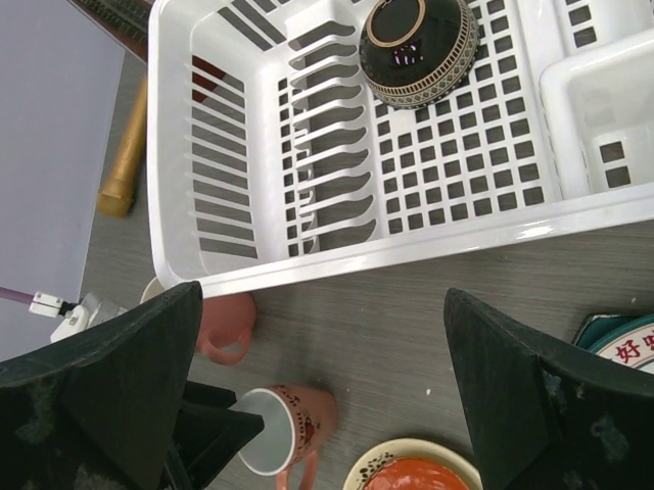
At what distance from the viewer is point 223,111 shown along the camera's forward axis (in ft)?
1.796

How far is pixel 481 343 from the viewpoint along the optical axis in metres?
0.114

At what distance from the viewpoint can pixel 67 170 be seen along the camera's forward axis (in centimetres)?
75.7

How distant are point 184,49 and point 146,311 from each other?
41.9 cm

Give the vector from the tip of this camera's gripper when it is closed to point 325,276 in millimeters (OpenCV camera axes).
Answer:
(2, 3, 136)

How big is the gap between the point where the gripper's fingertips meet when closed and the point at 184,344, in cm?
4.5

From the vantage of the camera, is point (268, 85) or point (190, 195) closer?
point (190, 195)

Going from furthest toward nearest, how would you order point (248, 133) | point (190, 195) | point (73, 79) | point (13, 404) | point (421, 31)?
point (73, 79)
point (248, 133)
point (190, 195)
point (421, 31)
point (13, 404)

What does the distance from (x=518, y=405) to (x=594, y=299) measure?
285 millimetres

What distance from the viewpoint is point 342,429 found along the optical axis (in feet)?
1.387

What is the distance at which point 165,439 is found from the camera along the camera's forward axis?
11.9 centimetres

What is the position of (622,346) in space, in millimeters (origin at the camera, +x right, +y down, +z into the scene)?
(196, 67, 289)

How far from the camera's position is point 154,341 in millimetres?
111

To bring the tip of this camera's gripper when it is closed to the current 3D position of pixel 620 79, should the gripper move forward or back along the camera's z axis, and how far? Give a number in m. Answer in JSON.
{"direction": "forward", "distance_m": 0.113}

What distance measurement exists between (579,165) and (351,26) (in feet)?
0.977

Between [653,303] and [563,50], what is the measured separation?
0.651ft

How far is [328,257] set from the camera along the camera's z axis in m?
0.286

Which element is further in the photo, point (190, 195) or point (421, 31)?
point (190, 195)

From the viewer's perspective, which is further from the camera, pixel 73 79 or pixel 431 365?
pixel 73 79

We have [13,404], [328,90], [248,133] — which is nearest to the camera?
[13,404]

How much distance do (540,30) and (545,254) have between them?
0.176 metres

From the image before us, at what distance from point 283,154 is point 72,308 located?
27.3 centimetres

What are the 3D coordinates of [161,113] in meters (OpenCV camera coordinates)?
(-0.157, -0.125, 0.421)

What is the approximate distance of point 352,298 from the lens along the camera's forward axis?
0.439 m

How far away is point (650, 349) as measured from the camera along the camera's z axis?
28.5 centimetres

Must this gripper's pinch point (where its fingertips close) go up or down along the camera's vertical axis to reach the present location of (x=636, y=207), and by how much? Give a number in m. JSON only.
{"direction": "up", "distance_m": 0.034}

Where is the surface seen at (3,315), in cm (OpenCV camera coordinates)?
(-50.8, 11.2, 68.9)
